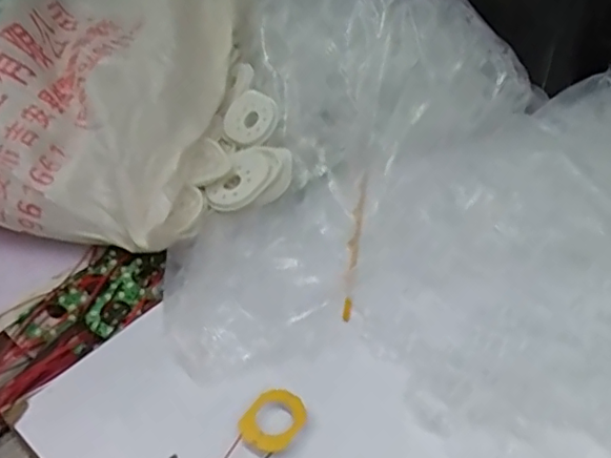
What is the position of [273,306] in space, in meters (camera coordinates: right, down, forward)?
(-0.021, 0.052, 0.410)

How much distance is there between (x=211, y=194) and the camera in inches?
18.20

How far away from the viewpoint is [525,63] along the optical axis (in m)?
0.552

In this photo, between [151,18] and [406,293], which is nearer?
[406,293]

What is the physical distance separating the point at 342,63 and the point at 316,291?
0.642 ft

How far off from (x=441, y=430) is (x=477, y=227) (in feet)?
0.489

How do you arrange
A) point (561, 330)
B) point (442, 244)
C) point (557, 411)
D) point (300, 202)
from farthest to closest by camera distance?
point (300, 202) → point (442, 244) → point (561, 330) → point (557, 411)

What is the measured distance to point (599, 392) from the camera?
0.345 meters

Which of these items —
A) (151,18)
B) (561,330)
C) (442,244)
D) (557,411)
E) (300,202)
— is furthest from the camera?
(151,18)

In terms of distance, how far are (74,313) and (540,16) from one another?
17.90 inches

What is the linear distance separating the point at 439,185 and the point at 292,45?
0.591 feet

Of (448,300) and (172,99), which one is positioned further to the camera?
(172,99)

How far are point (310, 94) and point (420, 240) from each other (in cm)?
16.4

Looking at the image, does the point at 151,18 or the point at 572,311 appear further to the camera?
the point at 151,18

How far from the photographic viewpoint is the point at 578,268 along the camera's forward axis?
0.401 m

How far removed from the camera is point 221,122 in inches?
20.95

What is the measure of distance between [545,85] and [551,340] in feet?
0.920

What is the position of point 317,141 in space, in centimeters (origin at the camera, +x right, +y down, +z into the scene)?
(1.0, -7.5, 51.5)

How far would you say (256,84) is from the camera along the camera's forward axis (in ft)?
1.768

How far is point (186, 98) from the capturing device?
500mm

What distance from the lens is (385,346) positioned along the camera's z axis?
38.5 cm

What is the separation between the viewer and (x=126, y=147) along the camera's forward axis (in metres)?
0.453

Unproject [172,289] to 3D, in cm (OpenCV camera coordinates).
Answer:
(-9.0, 4.1, 41.2)
